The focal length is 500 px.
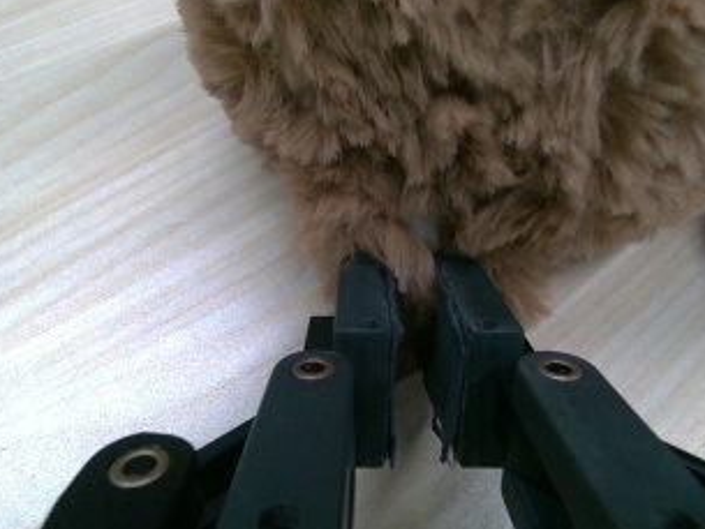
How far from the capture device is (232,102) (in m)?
0.087

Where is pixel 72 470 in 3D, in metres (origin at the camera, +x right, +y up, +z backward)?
(-0.055, -0.041, -0.099)

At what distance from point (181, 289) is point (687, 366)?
11.6 cm

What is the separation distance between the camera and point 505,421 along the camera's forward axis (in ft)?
0.239

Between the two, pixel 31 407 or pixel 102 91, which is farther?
pixel 102 91

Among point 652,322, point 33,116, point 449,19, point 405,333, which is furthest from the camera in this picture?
point 33,116

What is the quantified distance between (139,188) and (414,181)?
86mm

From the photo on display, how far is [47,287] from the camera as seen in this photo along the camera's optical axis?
0.120m

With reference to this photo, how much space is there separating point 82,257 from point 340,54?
0.087 metres

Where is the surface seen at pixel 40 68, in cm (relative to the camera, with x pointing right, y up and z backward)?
(-10.0, 6.3, -16.3)

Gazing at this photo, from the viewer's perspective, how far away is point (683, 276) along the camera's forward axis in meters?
0.121

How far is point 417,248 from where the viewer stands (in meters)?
0.089

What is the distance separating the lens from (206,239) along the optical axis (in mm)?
127

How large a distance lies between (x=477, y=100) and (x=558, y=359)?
0.039 m

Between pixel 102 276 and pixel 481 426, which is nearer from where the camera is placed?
pixel 481 426

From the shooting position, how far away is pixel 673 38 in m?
0.066

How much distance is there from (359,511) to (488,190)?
2.52 inches

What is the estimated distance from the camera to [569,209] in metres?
0.081

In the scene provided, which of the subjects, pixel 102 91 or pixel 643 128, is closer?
pixel 643 128

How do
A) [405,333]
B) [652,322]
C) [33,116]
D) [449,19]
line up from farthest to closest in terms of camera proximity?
[33,116], [652,322], [405,333], [449,19]

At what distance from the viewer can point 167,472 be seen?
0.182 feet

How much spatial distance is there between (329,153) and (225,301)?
51mm

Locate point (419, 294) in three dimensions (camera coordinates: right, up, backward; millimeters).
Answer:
(12, -5, -88)
